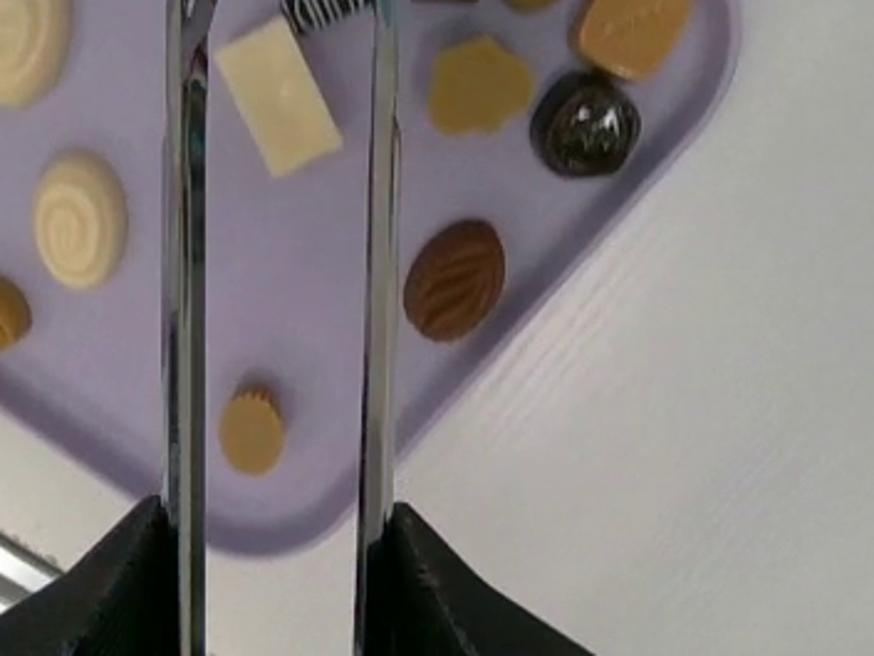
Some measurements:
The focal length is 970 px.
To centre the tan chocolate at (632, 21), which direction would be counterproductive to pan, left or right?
left
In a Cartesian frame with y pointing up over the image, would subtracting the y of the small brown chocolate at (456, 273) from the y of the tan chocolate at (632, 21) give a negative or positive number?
positive
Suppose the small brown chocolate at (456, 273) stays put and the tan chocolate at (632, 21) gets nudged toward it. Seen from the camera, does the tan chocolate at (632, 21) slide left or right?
left
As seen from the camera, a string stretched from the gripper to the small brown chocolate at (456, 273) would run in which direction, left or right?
right
